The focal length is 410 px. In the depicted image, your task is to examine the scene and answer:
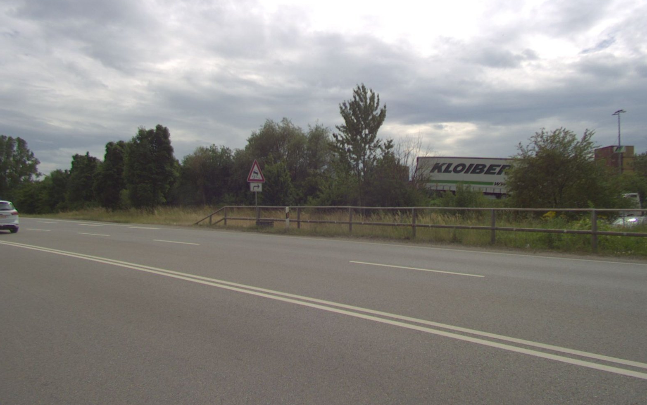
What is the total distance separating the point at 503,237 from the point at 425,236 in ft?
9.33

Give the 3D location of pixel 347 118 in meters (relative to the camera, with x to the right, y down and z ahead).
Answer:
(1.62, -5.52, 27.99)

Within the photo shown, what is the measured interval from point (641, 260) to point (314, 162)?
37.4 metres

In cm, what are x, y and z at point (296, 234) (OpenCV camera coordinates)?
(-111, 125, 1658)

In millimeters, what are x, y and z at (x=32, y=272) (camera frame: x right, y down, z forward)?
(-6184, 1434, 8555)

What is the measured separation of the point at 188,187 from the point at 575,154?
4388 cm

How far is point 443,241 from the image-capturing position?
1362 cm

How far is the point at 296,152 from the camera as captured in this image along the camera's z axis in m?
43.3

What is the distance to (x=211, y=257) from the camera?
1071 centimetres

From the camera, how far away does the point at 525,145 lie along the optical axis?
66.4 feet

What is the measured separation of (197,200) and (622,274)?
43738 millimetres

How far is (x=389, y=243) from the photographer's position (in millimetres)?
13616

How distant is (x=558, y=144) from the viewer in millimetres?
19247

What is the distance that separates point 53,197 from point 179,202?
71.1ft

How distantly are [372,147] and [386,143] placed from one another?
1.99 m

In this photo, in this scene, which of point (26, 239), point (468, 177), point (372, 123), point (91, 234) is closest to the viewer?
point (26, 239)

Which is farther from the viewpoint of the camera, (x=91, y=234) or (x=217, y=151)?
(x=217, y=151)

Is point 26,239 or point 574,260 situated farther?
point 26,239

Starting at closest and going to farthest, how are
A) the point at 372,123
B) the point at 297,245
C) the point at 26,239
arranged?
the point at 297,245 < the point at 26,239 < the point at 372,123

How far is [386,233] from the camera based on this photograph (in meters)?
15.6

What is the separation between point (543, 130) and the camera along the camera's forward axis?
18.8 meters

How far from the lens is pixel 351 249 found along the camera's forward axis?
12144mm

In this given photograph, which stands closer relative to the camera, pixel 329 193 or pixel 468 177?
pixel 329 193
